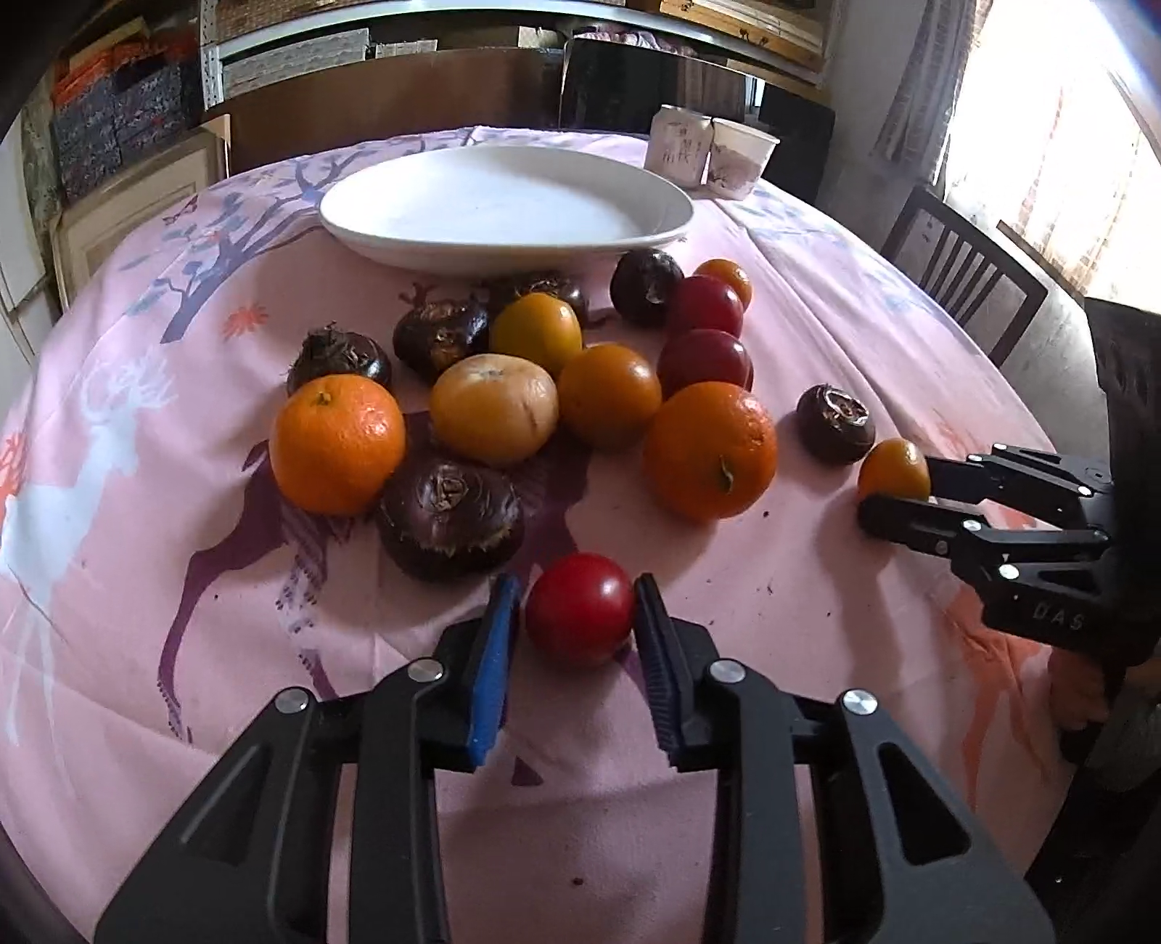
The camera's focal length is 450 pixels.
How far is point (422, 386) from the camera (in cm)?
17.4
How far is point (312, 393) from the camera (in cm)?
11.7
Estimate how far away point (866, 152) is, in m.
0.962
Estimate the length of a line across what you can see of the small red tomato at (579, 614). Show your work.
Real size: about 3.0 cm
Endpoints: (579, 551), (579, 669)
Apparent size = 669 - 551 = 118 px
